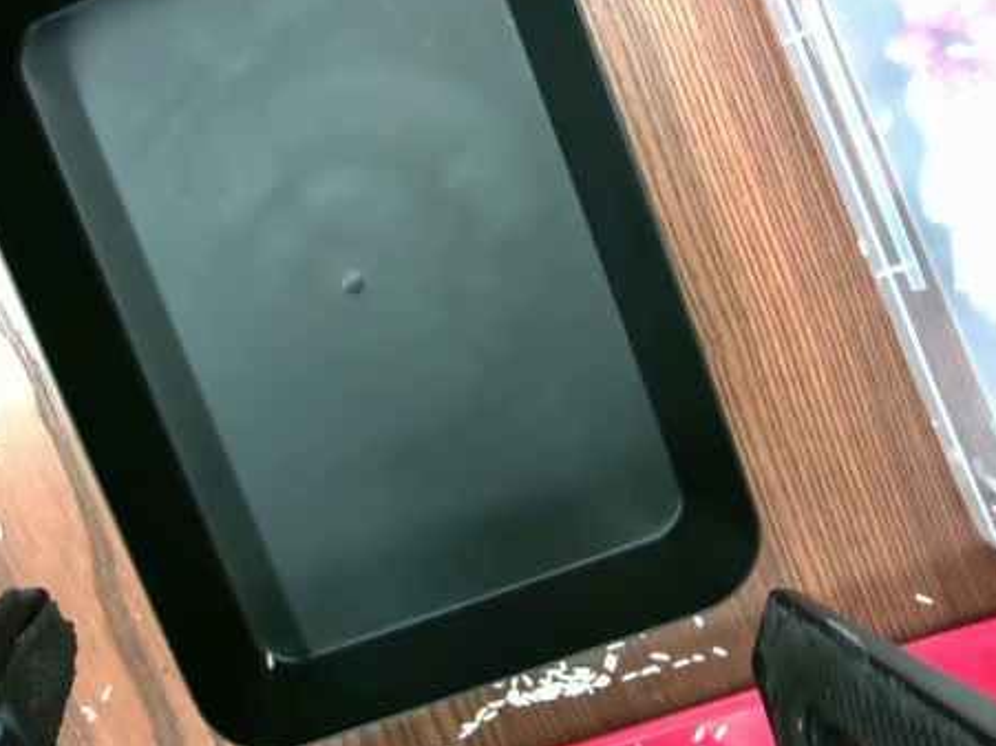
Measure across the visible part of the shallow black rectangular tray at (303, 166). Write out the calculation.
True span ≈ 19.3 cm
Edge pixels: (61, 382), (637, 177)
Span in pixels = √((637 − 61)² + (382 − 177)²) = 611 px
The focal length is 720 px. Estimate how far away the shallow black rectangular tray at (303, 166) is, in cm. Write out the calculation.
Depth = focal length × true span ÷ span in pixels = 720 × 19.3 ÷ 611 = 22.7 cm
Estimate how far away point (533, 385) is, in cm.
25.7
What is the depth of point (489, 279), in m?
0.253
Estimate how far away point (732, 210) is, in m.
0.249
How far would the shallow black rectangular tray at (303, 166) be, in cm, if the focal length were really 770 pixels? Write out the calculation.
Depth = focal length × true span ÷ span in pixels = 770 × 19.3 ÷ 611 = 24.3 cm
